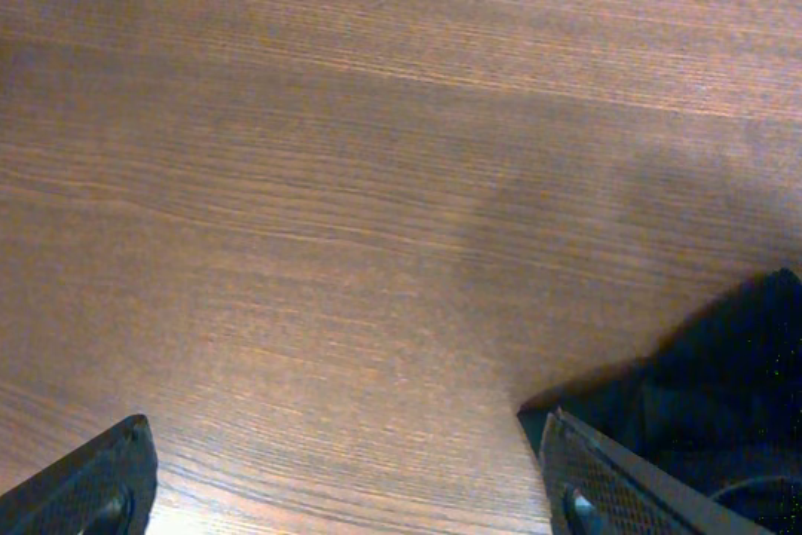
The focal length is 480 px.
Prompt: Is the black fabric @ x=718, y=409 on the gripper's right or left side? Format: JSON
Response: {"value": "right"}

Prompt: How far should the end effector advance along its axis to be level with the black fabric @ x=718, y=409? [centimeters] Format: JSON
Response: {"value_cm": 13.4}

